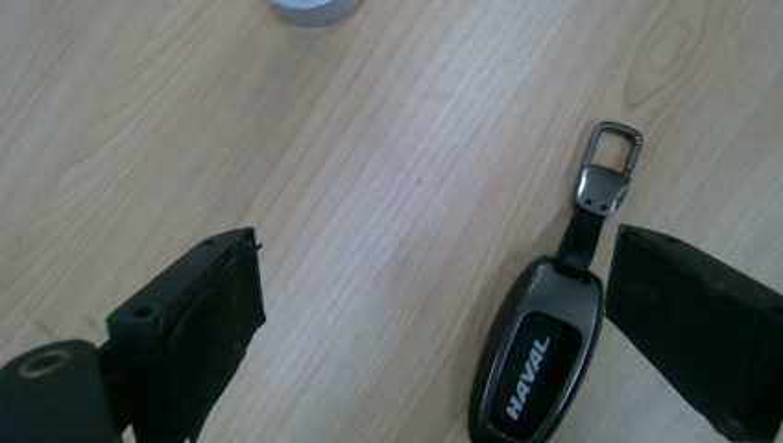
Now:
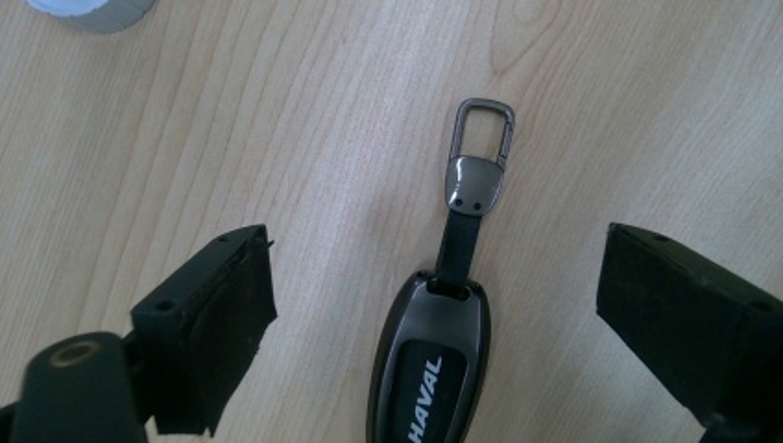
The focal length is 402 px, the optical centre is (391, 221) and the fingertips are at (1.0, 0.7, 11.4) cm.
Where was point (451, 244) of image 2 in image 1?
[579, 235]
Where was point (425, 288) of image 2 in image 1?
[551, 268]
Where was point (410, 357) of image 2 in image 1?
[528, 328]
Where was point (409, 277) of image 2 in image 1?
[532, 260]
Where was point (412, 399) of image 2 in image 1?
[517, 374]
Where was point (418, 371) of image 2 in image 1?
[527, 348]
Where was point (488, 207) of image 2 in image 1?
[611, 210]
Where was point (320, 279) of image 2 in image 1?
[446, 254]
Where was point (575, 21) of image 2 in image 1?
[700, 75]
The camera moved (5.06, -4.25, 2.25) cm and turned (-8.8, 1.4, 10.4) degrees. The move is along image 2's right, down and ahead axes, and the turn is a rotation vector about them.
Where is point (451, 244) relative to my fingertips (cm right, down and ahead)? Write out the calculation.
In image 1: (579, 235)
Lens distortion: small
Without the rotation = (579, 235) rotated by (8.8, -1.4, -10.4) degrees = (563, 140)
Parallax in x = 563 - 451 = 112 px
Pixels from centre = 563 - 391 = 172 px
Depth = (focal length * move right - pixels from centre * move ahead) / parallax = (402 * 5.06 - 172 * 2.25) / 112 = (2034.12 - 387) / 112 = 1647.12 / 112 = 14.7 cm
Right of the camera = (x - centre x) * depth / focal length = (451 - 391) * 14.7 / 402 = 2.2 cm
Down from the camera = (y - centre y) * depth / focal length = (244 - 221) * 14.7 / 402 = 0.8 cm
From the fingertips = (right, down, depth) - fingertips = (2.2, 0.8, 14.7) - (1.0, 0.7, 11.4) = (1.2, 0.1, 3.3) cm
Between the fingers? no
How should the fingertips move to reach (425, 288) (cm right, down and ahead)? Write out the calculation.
In image 1: (551, 268)
Lens distortion: small
Without the rotation = (551, 268) rotated by (8.8, -1.4, -10.4) degrees = (540, 178)
Parallax in x = 540 - 425 = 115 px
Pixels from centre = 540 - 391 = 149 px
Depth = (focal length * move right - pixels from centre * move ahead) / parallax = (402 * 5.06 - 149 * 2.25) / 115 = (2034.12 - 335.25) / 115 = 1698.87 / 115 = 14.8 cm
Right of the camera = (x - centre x) * depth / focal length = (425 - 391) * 14.8 / 402 = 1.3 cm
Down from the camera = (y - centre y) * depth / focal length = (288 - 221) * 14.8 / 402 = 2.5 cm
From the fingertips = (right, down, depth) - fingertips = (1.3, 2.5, 14.8) - (1.0, 0.7, 11.4) = (0.3, 1.8, 3.4) cm
Between the fingers? no
